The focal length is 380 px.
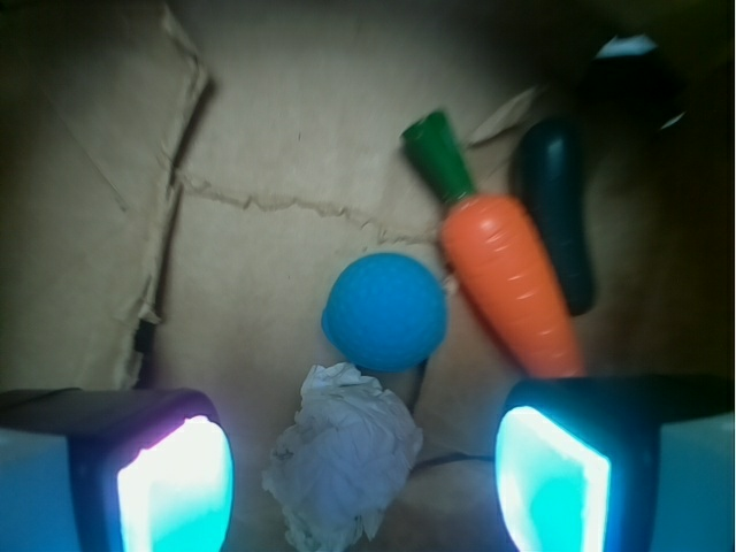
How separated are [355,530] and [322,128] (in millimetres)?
130

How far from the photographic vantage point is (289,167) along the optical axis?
0.136 m

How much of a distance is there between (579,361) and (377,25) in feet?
0.452

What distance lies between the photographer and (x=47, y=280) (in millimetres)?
126

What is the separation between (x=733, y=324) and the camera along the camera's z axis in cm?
9.6

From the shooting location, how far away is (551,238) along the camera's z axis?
125 mm

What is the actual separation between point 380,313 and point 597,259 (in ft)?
0.292

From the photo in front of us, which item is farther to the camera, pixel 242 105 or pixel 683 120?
pixel 242 105

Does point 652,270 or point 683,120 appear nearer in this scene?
point 683,120

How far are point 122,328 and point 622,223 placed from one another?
18.1cm

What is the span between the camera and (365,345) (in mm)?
114

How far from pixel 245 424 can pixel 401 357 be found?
0.226ft

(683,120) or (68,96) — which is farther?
(68,96)

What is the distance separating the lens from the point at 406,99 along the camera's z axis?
0.451 ft

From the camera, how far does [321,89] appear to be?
0.441 feet

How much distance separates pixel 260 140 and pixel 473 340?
107 millimetres

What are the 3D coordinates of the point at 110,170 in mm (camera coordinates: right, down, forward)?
(-82, -38, 126)

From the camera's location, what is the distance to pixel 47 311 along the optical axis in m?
0.126

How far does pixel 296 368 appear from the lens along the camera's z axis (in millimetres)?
143

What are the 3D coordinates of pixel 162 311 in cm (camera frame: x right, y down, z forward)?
(-6.7, 1.1, 13.4)

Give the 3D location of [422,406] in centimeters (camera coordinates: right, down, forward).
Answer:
(2.7, 4.7, 14.1)
